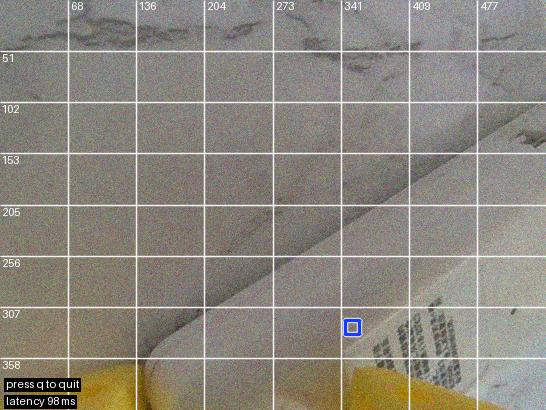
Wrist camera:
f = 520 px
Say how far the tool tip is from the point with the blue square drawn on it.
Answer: 2 centimetres.
